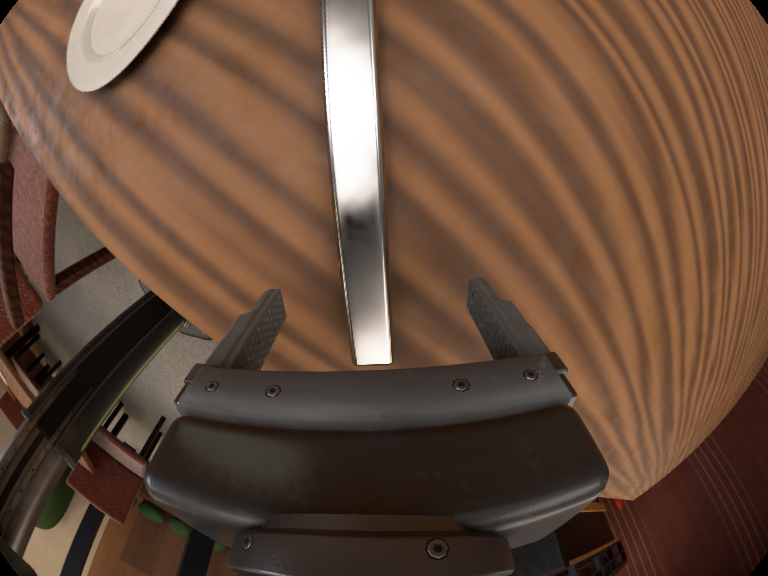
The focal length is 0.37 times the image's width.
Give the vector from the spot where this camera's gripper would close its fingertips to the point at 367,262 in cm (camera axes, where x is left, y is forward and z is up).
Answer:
(0.7, 4.6, 2.5)

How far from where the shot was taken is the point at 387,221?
20.0 centimetres

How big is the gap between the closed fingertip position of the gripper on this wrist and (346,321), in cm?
8.0

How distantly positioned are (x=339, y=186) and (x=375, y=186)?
0.082ft

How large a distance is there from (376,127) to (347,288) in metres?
0.122

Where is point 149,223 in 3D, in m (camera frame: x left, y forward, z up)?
(0.232, 0.205, 0.064)

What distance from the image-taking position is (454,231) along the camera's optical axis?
0.217 m

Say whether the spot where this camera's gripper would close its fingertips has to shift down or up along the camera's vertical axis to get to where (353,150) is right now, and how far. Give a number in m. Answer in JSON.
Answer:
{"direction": "up", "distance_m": 0.099}

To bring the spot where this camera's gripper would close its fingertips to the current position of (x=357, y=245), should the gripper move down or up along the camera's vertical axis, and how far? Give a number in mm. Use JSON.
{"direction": "up", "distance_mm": 37}

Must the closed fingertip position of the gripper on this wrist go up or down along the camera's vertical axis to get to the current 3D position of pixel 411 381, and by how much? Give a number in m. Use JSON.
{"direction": "down", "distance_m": 0.019}

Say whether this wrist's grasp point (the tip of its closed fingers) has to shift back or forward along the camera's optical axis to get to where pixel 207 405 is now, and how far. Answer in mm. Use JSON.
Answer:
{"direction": "back", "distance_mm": 102}

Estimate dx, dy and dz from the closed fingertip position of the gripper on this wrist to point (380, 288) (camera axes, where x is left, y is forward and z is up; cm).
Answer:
(-0.3, 5.5, 0.6)

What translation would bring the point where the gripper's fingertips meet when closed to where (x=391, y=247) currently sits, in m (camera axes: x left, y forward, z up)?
(-0.012, 0.059, 0.038)

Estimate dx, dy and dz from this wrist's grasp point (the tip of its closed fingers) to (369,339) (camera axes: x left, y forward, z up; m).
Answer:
(0.007, 0.077, -0.039)

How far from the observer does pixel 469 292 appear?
15.8 cm

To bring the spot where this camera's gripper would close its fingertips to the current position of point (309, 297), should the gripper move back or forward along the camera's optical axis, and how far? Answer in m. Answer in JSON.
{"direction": "forward", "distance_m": 0.078}

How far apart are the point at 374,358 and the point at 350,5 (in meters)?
0.289

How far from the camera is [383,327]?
0.235m

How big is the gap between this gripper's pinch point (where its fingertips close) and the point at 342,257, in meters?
0.058

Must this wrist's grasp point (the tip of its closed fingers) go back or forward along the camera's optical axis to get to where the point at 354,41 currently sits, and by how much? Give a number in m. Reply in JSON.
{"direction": "back", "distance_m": 0.027}
